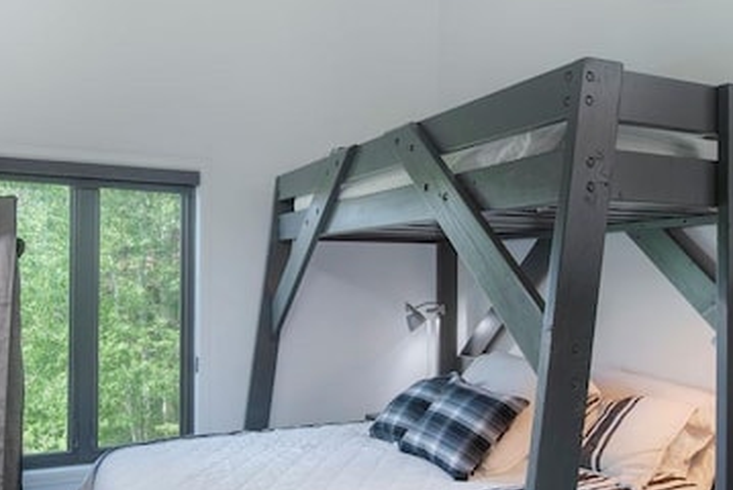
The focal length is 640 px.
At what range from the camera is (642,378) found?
2921 millimetres

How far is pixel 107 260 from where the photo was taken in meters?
3.28

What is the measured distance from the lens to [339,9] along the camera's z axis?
398cm

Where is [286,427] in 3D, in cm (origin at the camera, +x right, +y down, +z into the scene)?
(-44, 101, 341)

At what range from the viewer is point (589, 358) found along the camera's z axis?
5.29 ft

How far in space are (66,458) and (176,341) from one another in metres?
0.82

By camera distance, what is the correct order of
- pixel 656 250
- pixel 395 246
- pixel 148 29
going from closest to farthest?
pixel 656 250
pixel 148 29
pixel 395 246

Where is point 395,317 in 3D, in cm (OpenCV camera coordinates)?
(17, 47, 404)

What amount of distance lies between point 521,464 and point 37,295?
2.43m

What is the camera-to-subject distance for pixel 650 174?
1.77m

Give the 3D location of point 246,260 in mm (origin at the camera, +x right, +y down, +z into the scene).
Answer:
(-689, 92, 3547)

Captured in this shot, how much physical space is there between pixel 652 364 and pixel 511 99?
1.67 m

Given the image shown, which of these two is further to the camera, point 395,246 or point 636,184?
point 395,246

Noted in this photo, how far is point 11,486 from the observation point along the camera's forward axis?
2.19 meters

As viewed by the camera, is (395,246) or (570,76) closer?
(570,76)

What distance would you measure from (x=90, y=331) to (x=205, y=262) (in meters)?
0.70

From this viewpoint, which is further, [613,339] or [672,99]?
[613,339]

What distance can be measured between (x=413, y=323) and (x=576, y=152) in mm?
2240

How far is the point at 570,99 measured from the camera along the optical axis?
5.36 ft

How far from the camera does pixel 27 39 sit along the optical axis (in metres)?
3.06

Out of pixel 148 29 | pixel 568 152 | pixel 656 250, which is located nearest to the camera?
pixel 568 152

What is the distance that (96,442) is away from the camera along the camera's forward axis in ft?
10.5

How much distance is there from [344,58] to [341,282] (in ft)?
4.53
